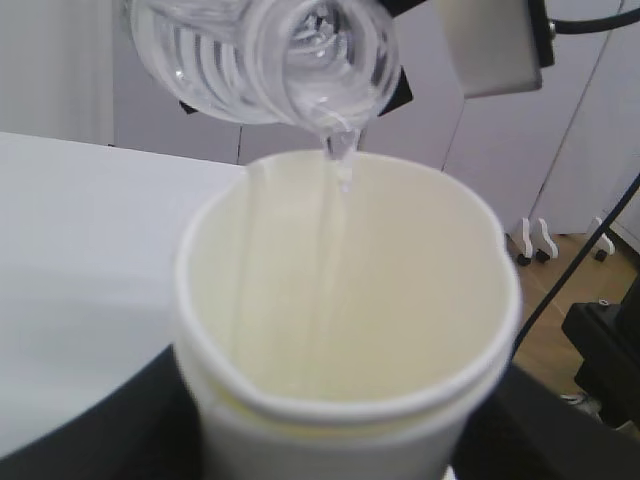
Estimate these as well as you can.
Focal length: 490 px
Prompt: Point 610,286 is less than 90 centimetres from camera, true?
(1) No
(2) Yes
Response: 1

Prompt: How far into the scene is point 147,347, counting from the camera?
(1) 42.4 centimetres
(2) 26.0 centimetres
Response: 2

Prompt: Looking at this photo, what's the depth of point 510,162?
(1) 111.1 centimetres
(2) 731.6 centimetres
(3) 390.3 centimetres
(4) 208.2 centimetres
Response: 4

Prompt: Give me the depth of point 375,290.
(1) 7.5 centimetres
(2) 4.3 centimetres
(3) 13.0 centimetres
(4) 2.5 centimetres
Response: 3

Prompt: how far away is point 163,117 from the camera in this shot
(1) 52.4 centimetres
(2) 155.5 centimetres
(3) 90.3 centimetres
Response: 2

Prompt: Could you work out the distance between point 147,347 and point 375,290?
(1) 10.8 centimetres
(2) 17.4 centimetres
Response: 2

